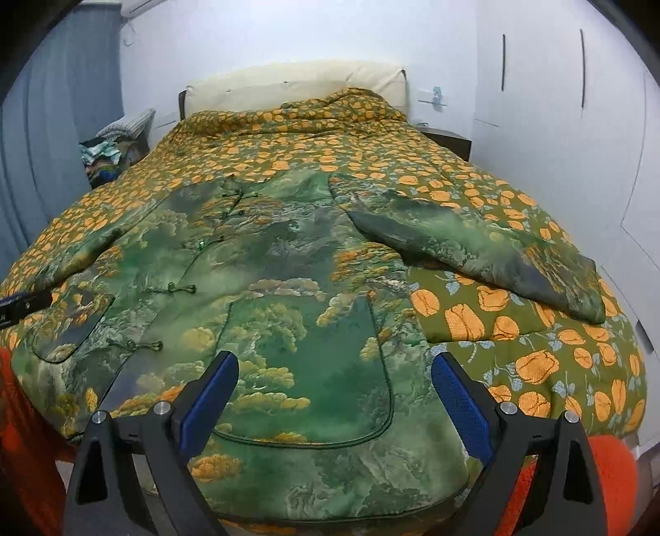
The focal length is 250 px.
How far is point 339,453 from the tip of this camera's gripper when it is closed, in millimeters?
76

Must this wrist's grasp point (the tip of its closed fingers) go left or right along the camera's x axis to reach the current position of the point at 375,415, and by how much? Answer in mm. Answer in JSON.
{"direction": "right", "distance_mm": 28}

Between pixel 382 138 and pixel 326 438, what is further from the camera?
pixel 382 138

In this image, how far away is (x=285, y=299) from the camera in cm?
25.4

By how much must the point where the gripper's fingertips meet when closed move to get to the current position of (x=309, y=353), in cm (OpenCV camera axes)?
(-2.2, 2.3, 8.1)

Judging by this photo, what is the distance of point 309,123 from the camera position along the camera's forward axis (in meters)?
1.235

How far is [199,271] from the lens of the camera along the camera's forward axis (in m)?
0.303

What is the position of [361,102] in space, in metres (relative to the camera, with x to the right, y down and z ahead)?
(0.183, -1.178, 1.342)

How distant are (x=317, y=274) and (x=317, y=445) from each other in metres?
0.188

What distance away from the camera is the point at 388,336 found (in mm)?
219

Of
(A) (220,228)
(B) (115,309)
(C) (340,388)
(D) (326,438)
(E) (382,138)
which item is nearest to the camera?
(D) (326,438)

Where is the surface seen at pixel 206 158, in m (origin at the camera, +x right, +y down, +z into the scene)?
(-0.544, -0.536, 0.900)

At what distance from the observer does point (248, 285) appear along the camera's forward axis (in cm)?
27.8

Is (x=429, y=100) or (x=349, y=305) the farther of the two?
(x=429, y=100)

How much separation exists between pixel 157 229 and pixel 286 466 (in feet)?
1.537

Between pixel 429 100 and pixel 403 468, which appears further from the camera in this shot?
pixel 429 100

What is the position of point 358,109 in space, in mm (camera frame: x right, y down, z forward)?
(155, -1109, 1339)

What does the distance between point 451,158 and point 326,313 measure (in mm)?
815

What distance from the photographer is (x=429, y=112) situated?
170.1cm

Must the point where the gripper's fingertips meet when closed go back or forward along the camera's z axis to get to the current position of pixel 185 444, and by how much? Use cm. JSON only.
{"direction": "back", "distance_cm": 7.5}

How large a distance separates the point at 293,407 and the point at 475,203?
55.0cm

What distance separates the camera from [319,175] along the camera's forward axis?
1.690ft

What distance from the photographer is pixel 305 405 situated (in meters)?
0.173

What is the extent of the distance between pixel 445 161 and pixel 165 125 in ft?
7.970

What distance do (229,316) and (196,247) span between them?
18.8 cm

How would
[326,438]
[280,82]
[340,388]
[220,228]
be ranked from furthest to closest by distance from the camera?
[280,82] > [220,228] > [340,388] > [326,438]

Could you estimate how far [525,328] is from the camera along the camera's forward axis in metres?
0.253
